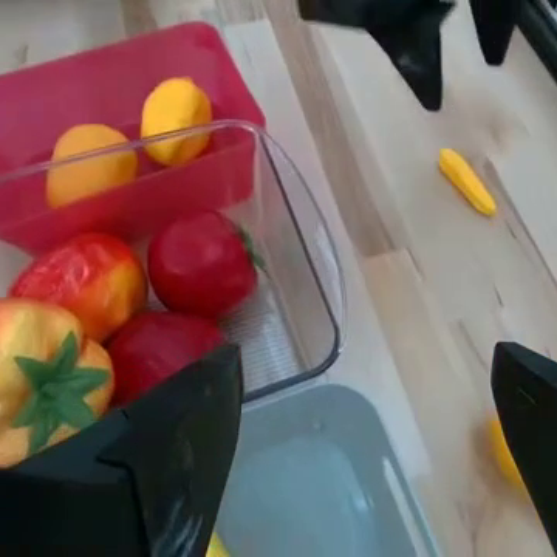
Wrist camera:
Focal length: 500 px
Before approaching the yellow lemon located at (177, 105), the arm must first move 11.4 cm left and 5.0 cm up.
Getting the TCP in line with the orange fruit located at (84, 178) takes 16.1 cm left and 0.8 cm up.
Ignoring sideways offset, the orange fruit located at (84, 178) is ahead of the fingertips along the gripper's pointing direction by 22.5 cm.
